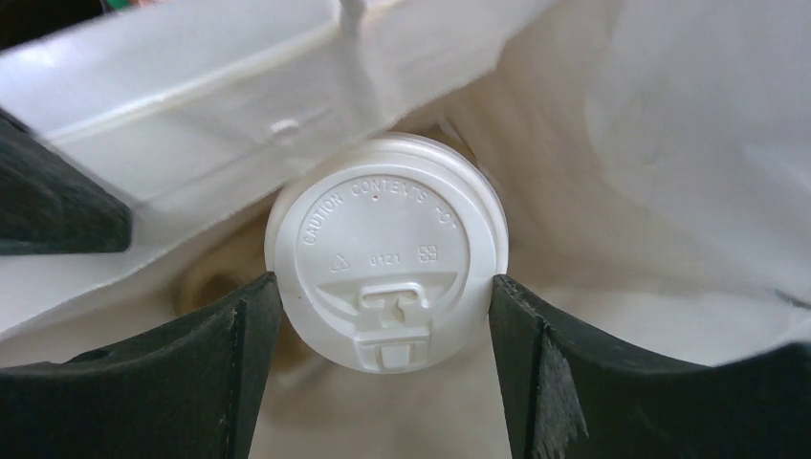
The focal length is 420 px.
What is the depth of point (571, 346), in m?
0.08
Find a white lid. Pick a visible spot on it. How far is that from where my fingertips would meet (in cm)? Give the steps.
Where the fingertips would meet: pixel (384, 283), depth ≈ 14.9 cm
White lid: pixel (386, 234), depth ≈ 13.4 cm
Ahead = object depth − fingertip depth = 13.4 − 14.9 = -1.5 cm
Right of the fingertips ≈ 0.2 cm
Down from the fingertips ≈ -1.7 cm
Straight-line distance = √(ahead² + right² + down²) = √((-1.5)² + 0.2² + (-1.7)²) = 2.3 cm
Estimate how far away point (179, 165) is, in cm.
8.7
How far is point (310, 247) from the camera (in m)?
0.14
